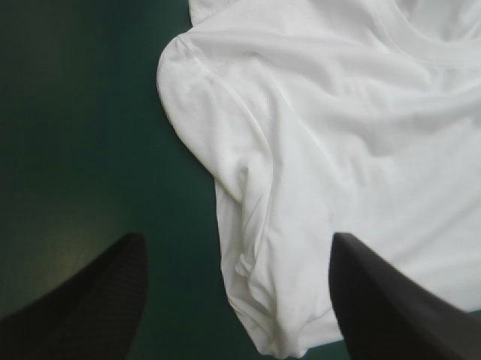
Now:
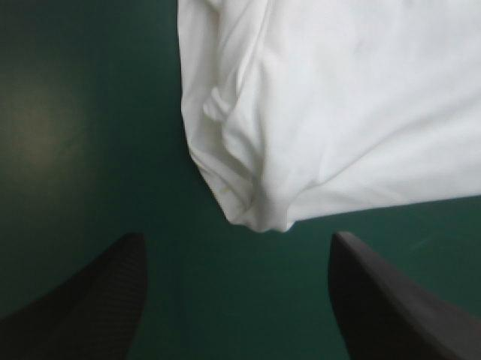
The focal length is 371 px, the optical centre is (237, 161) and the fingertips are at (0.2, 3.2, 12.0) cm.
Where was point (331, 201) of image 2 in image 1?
[330, 331]
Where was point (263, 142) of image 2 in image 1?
[275, 290]
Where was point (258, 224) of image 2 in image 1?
[280, 352]
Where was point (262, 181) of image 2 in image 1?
[277, 318]
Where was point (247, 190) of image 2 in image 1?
[270, 327]
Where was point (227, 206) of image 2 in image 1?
[257, 340]
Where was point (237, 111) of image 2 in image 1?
[256, 270]
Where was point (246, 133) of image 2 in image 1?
[263, 284]
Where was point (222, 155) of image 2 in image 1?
[250, 300]
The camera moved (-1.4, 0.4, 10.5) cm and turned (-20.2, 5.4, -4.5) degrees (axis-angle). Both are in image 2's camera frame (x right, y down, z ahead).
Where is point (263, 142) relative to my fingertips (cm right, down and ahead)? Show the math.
Match in image 1: (275, 290)
Lens distortion: small
Corrected for the turn = (275, 290) rotated by (20.2, -5.4, 4.5) degrees = (234, 155)
Disparity in x = 234 - 263 = -29 px
Pixels from centre = 234 - 237 = -3 px
Depth = (focal length * move right - pixels from centre * move ahead) / disparity = (371 * (-1.4) - (-3) * 10.5) / (-29) = (-519.4 - (-31.5)) / (-29) = -487.9 / (-29) = 16.8 cm
Right of the camera = (x - centre x) * depth / focal length = (263 - 237) * 16.8 / 371 = 1.2 cm
Down from the camera = (y - centre y) * depth / focal length = (142 - 161) * 16.8 / 371 = -0.9 cm
Offset = (right, down, depth) - fingertips = (1.2, -0.9, 16.8) - (0.2, 3.2, 12.0) = (1.0, -4.1, 4.8) cm
Would closing now pinch that exact spot? no
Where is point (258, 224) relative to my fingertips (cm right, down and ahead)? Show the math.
Match in image 1: (280, 352)
Lens distortion: small
Corrected for the turn = (280, 352) rotated by (20.2, -5.4, 4.5) degrees = (233, 207)
Disparity in x = 233 - 258 = -25 px
Pixels from centre = 233 - 237 = -4 px
Depth = (focal length * move right - pixels from centre * move ahead) / disparity = (371 * (-1.4) - (-4) * 10.5) / (-25) = (-519.4 - (-42)) / (-25) = -477.4 / (-25) = 19.1 cm
Right of the camera = (x - centre x) * depth / focal length = (258 - 237) * 19.1 / 371 = 1.1 cm
Down from the camera = (y - centre y) * depth / focal length = (224 - 161) * 19.1 / 371 = 3.2 cm
Offset = (right, down, depth) - fingertips = (1.1, 3.2, 19.1) - (0.2, 3.2, 12.0) = (0.9, 0.0, 7.1) cm
Would closing now pinch that exact spot? no
